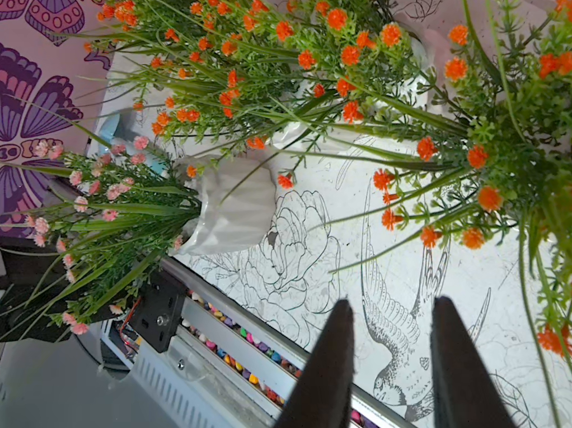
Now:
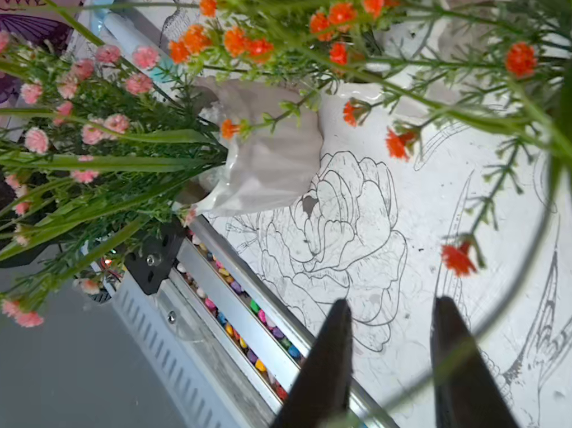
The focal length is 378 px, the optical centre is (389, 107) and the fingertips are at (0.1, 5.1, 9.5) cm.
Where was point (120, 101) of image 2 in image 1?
[127, 174]
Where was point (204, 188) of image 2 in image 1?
[188, 234]
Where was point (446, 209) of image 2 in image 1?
[359, 209]
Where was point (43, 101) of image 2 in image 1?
[83, 181]
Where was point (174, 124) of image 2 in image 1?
[163, 186]
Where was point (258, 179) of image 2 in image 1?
[227, 218]
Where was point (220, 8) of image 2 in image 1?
[176, 103]
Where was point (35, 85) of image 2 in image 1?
[78, 172]
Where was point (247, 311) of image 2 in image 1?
[239, 339]
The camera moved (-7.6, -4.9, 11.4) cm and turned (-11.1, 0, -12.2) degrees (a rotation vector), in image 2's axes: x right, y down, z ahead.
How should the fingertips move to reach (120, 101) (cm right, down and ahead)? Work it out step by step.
In image 1: (127, 174)
Lens distortion: small, but non-square pixels can throw off triangulation
Depth by eye ~ 17.7 cm
Right of the camera = (x - centre x) * depth / focal length = (120 - 389) * 17.7 / 378 = -12.6 cm
Down from the camera = (y - centre y) * depth / focal length = (101 - 107) * 17.7 / 378 = -0.3 cm
Offset = (right, down, depth) - fingertips = (-12.6, -0.3, 17.7) - (0.1, 5.1, 9.5) = (-12.7, -5.4, 8.2) cm
Between the fingers? no
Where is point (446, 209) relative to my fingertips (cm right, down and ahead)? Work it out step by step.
In image 1: (359, 209)
Lens distortion: small
With the camera's turn undone = (359, 209) rotated by (11.1, 0, 12.2) degrees = (347, 126)
Disparity in x = 347 - 446 = -99 px
Pixels from centre = 347 - 389 = -42 px
Depth = (focal length * move right - pixels from centre * move ahead) / disparity = (378 * (-7.6) - (-42) * 11.4) / (-99) = (-2872.8 - (-478.8)) / (-99) = -2394 / (-99) = 24.2 cm
Right of the camera ~ 3.6 cm
Down from the camera ~ 6.1 cm
Offset = (right, down, depth) - fingertips = (3.6, 6.1, 24.2) - (0.1, 5.1, 9.5) = (3.5, 1.0, 14.7) cm
Between the fingers? no
